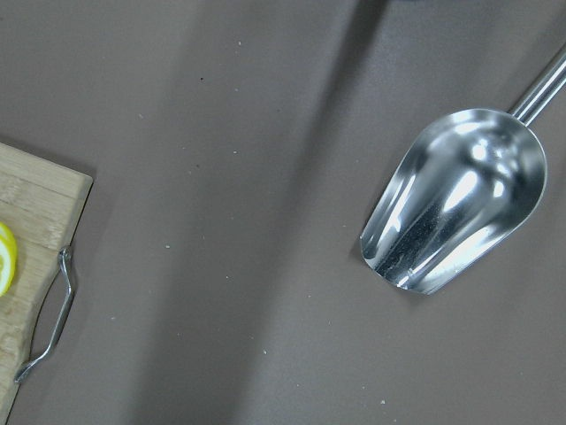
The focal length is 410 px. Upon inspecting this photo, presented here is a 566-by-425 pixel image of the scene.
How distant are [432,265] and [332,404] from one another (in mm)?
137

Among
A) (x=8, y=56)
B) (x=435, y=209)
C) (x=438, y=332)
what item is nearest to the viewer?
(x=435, y=209)

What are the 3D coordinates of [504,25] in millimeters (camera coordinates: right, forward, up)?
(182, 336, 153)

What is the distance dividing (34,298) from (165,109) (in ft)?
0.61

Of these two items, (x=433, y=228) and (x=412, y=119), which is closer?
(x=433, y=228)

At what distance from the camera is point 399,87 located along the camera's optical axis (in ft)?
1.11

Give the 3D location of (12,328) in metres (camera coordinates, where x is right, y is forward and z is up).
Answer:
(-0.215, 0.324, -0.093)

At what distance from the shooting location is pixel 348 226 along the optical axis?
335 mm

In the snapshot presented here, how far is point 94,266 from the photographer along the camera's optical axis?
1.120 ft

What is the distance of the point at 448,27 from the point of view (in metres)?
0.34

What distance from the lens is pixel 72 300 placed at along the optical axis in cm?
34.1

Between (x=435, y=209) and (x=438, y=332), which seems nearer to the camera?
(x=435, y=209)

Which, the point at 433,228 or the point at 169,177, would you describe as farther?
the point at 169,177

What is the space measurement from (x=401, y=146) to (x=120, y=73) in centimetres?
24.4

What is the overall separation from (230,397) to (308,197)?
17.5cm

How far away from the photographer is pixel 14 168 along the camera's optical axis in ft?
1.08

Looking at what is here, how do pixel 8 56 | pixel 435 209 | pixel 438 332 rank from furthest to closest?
1. pixel 8 56
2. pixel 438 332
3. pixel 435 209

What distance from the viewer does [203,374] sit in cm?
33.5

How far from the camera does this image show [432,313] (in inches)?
12.99

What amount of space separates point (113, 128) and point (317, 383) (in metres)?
0.27

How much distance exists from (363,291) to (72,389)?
253mm

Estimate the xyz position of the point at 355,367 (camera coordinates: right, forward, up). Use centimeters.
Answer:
(5.8, 33.1, -12.7)

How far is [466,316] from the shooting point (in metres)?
0.33
